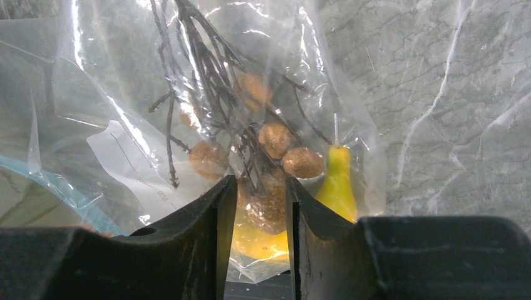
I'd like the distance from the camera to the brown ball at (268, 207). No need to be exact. approx. 16 cm
